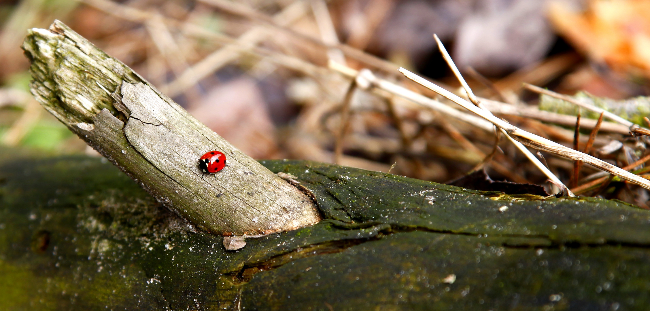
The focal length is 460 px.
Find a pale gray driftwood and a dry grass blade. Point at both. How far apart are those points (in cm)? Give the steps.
Pale gray driftwood: at (158, 140), depth ≈ 10.7 cm
Dry grass blade: at (509, 138), depth ≈ 13.1 cm
Difference across the image ≈ 9.3 cm
Depth difference = 13.1 − 10.7 = 2.4 cm
Total distance = √(difference across the image² + depth difference²) = √(9.3² + 2.4²) = 9.6 cm
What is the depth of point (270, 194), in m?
0.11
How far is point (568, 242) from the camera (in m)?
0.09
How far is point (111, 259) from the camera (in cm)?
12.0
